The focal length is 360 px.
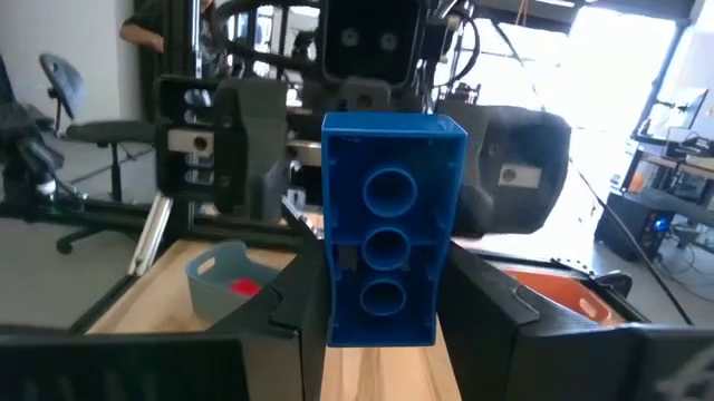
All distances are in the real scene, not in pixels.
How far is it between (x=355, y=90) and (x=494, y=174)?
0.07 metres

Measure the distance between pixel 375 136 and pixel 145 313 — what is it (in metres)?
0.44

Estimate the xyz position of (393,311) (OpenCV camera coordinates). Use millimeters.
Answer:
(10, 29, 94)

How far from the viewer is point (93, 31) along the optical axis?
2.91m

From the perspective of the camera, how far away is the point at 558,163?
0.510 ft

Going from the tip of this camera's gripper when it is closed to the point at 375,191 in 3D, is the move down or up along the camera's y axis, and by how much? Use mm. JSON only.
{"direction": "up", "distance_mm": 20}

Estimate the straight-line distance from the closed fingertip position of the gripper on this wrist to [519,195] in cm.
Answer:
8.2

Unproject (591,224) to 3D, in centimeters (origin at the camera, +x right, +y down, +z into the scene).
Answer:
(219.7, 24.7, 335.6)

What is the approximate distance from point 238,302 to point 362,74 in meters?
0.31

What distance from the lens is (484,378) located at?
0.238 feet

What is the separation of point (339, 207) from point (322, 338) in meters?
0.03

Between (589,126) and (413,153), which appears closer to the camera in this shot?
(413,153)

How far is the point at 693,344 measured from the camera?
35mm

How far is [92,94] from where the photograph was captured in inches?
118.66

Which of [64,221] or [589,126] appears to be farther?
[589,126]

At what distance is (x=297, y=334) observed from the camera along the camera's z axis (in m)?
0.06

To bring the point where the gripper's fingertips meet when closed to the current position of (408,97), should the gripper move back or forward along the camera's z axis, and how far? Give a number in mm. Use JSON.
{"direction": "forward", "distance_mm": 65}

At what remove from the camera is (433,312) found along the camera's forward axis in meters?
0.10

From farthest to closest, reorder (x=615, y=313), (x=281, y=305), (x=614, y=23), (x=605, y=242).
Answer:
(x=614, y=23), (x=605, y=242), (x=615, y=313), (x=281, y=305)

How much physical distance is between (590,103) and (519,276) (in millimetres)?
3918

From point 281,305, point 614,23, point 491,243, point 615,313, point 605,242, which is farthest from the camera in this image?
point 614,23

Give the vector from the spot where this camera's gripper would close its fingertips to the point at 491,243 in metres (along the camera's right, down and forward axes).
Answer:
(0.262, 0.073, 0.619)

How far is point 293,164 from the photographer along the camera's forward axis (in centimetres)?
16.4

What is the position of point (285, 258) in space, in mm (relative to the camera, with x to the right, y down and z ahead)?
(-112, 97, 576)

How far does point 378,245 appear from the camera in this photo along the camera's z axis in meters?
0.09

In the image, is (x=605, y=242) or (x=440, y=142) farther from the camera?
(x=605, y=242)

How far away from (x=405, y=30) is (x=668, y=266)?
376.0 cm
